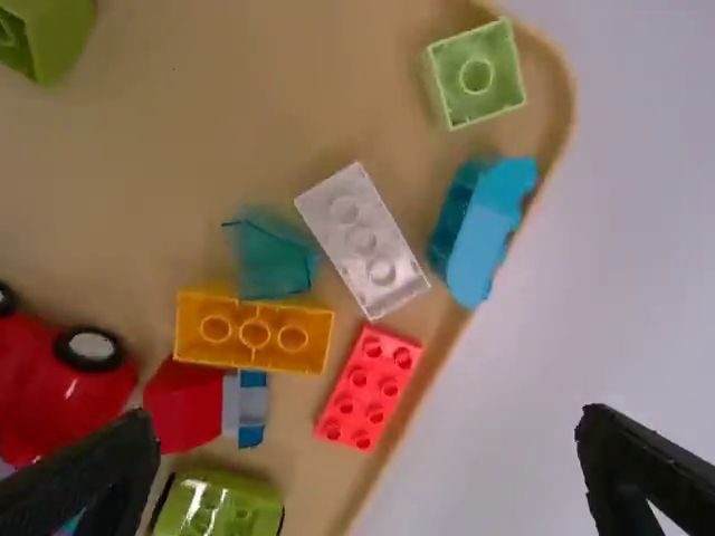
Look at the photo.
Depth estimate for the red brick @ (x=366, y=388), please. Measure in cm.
21.0cm
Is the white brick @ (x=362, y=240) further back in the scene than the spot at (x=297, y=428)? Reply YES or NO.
NO
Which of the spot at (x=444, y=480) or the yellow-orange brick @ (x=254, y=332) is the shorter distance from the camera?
The yellow-orange brick @ (x=254, y=332)
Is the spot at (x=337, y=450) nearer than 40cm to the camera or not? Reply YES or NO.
YES
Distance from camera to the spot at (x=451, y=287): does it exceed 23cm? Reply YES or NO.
NO
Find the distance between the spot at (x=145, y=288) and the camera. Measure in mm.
197mm
